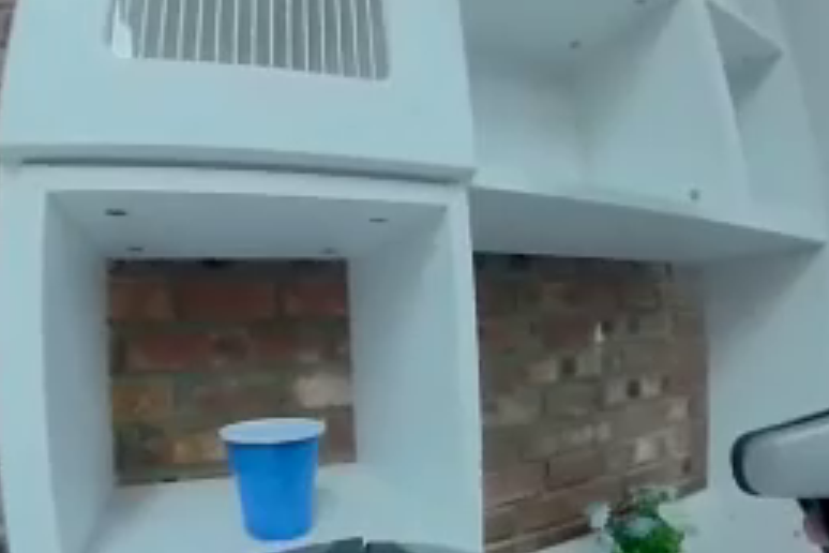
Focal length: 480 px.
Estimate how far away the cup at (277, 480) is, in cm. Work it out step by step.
Real span ≈ 5.8 cm
Edges: (232, 480), (316, 480)
Span in the image = 316 − 232 = 84 px
Distance from the camera = focal length × real span ÷ span in the image = 480 × 5.8 ÷ 84 = 33.1 cm
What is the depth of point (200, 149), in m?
0.265
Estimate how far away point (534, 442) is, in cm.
74.9
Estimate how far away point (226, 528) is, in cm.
34.7
